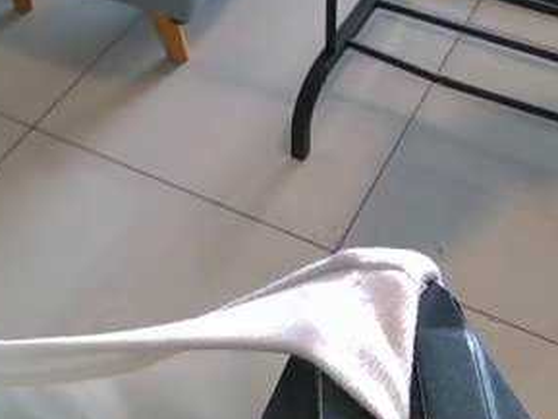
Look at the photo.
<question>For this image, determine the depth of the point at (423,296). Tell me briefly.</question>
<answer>3.5 inches from the camera.</answer>
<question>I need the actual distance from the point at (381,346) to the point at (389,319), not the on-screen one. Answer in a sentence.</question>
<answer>I get 0.2 inches.</answer>
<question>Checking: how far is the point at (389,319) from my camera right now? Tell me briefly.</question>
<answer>3.3 inches, roughly.</answer>
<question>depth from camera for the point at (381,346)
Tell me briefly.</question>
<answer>Close to 3.1 inches.</answer>
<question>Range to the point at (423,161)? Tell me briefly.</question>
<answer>Roughly 46.1 inches from the viewpoint.</answer>
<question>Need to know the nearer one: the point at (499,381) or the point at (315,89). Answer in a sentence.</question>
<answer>The closer one is the point at (499,381).</answer>
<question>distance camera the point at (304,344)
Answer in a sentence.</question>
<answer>It's 3.1 inches away.</answer>
